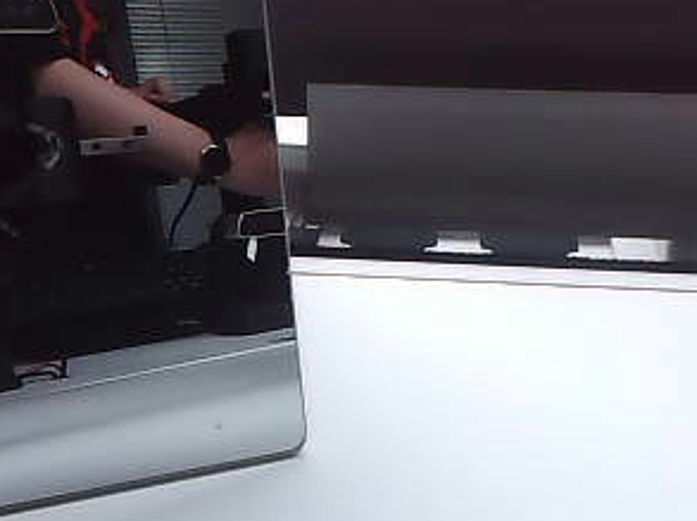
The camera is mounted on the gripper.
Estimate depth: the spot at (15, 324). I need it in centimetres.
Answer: Maybe 34.3 cm.
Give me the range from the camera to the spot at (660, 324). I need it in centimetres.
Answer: That's 46.9 cm.
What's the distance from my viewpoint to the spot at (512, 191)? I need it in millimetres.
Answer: Approximately 572 mm.
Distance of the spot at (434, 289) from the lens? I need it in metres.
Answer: About 0.503 m.
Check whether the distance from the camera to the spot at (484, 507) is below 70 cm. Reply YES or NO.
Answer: YES
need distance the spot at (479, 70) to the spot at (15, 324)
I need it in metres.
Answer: Just about 0.323 m.
